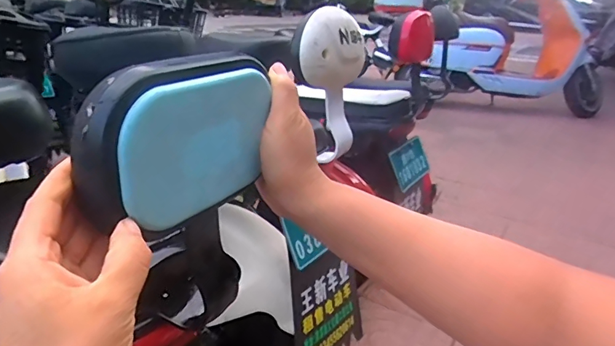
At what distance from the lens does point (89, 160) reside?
26.0cm

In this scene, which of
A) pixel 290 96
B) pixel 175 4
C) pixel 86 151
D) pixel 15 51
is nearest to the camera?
pixel 86 151

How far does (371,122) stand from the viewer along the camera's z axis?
1.030m

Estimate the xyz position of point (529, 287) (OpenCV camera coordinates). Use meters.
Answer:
(0.157, 0.081, 0.328)

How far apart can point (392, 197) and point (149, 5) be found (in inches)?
46.79

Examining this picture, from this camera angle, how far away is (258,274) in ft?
2.711

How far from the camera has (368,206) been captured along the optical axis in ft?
1.227

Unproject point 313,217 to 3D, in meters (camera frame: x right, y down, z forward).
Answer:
(0.005, 0.035, 0.370)

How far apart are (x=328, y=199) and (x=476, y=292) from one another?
0.130 m

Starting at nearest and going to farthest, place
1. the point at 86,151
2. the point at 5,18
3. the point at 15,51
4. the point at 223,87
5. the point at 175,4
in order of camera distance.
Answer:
the point at 86,151 → the point at 223,87 → the point at 5,18 → the point at 15,51 → the point at 175,4

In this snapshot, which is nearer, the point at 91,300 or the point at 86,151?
the point at 91,300

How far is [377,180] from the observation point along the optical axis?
1186 mm

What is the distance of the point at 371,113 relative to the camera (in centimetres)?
101.6

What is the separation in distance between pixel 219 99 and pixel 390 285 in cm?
20.0

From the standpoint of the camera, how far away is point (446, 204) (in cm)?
220.8

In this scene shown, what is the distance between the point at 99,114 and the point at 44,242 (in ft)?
0.238

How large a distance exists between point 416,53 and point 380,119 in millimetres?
163

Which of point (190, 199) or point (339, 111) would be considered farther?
point (339, 111)

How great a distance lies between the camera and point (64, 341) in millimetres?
220

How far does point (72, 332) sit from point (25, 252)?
47 mm

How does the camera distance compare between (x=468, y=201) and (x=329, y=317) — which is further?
(x=468, y=201)

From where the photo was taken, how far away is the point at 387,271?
0.371m

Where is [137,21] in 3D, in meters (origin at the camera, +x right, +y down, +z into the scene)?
(-0.664, -0.590, 1.812)
